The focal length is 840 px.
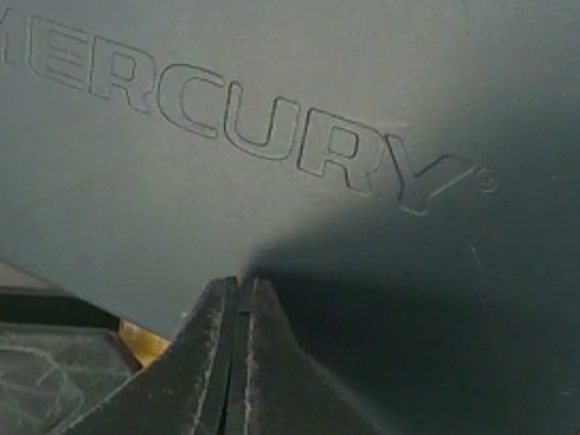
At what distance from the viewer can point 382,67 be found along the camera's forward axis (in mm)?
127

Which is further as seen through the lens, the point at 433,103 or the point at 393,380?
the point at 393,380

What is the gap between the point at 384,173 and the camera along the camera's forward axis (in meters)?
0.133

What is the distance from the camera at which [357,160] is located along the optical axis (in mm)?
134

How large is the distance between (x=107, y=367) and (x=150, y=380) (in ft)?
0.294

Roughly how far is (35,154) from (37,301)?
40mm

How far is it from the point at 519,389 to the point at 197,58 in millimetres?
76

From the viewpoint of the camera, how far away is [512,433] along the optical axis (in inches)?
5.47

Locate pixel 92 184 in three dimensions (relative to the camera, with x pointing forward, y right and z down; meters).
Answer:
(0.160, -0.038, -0.006)

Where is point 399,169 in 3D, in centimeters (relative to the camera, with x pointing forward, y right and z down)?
(13.1, 1.7, -0.8)

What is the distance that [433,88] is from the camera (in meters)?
0.124

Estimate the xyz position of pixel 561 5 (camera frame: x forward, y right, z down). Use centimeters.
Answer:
(11.3, 3.7, -2.9)

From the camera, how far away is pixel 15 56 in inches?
6.21

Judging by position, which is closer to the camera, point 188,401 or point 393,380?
point 188,401

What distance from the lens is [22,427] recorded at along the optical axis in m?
0.175

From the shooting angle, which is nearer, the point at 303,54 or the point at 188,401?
the point at 188,401

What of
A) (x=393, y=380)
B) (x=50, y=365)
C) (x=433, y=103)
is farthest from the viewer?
(x=50, y=365)

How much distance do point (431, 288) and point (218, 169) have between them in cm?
4.2

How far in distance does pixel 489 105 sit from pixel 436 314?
0.036 m

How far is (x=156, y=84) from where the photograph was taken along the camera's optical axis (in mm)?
146

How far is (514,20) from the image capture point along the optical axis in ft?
0.380

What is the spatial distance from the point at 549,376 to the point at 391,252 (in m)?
0.031

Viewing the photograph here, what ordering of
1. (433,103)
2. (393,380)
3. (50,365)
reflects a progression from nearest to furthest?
(433,103) < (393,380) < (50,365)
